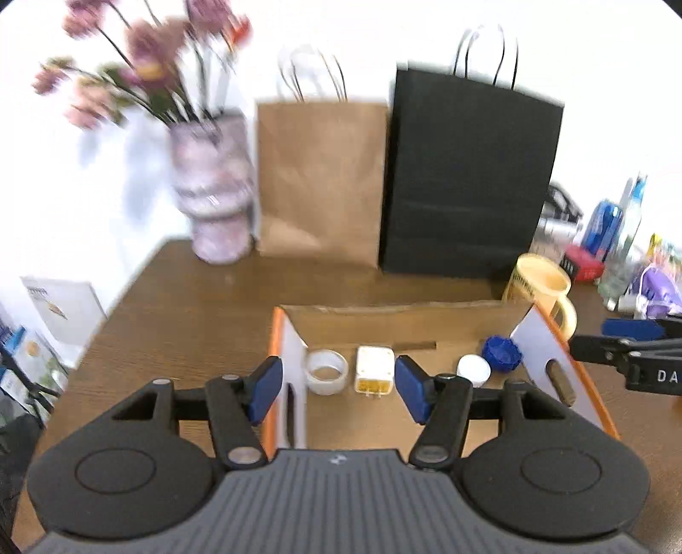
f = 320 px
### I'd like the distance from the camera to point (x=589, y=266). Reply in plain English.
Its depth is about 512 millimeters.

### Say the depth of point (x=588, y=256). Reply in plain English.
Depth: 552 millimeters.

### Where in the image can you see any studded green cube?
I can't spot any studded green cube.

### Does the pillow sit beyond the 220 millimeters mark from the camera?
The camera can't see the pillow from here.

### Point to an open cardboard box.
(x=409, y=315)

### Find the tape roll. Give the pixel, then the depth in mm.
(x=326, y=372), 338 millimeters

